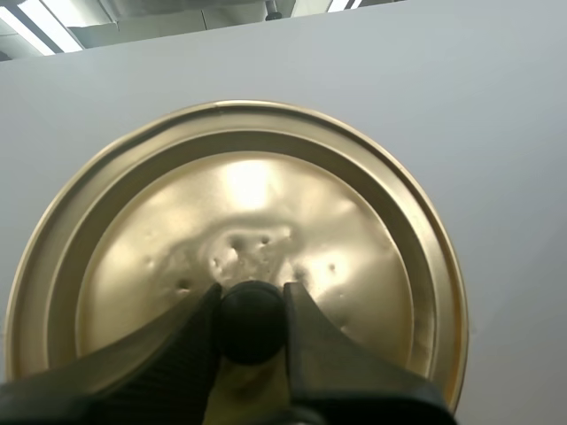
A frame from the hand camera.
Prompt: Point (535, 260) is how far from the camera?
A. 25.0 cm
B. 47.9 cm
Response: B

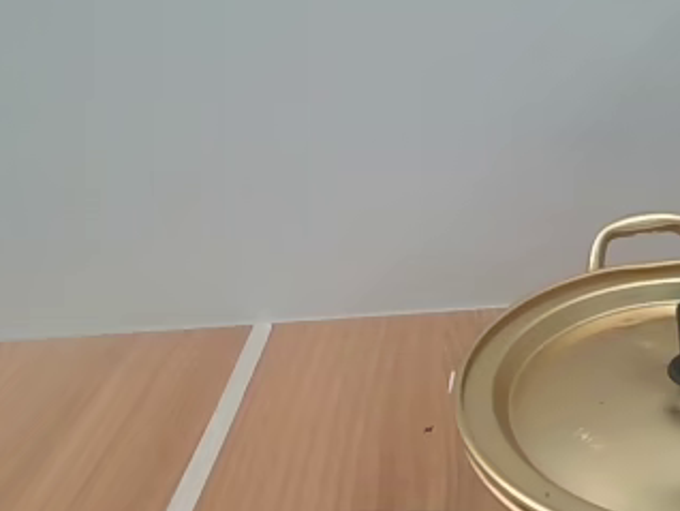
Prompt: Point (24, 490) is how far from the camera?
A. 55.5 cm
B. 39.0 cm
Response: B

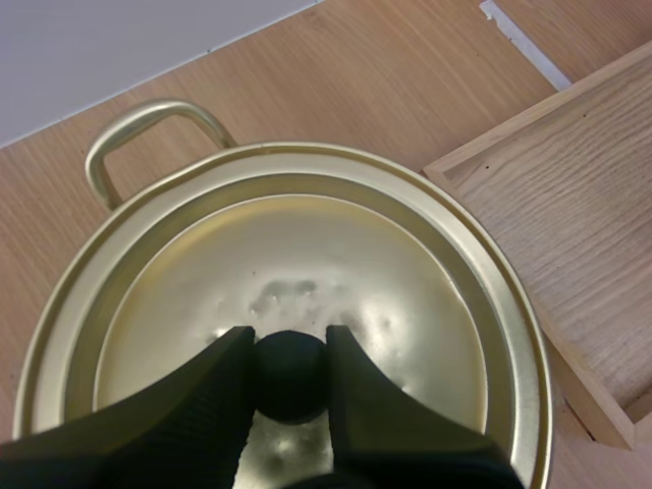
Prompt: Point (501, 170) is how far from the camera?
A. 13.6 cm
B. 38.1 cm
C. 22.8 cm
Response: C

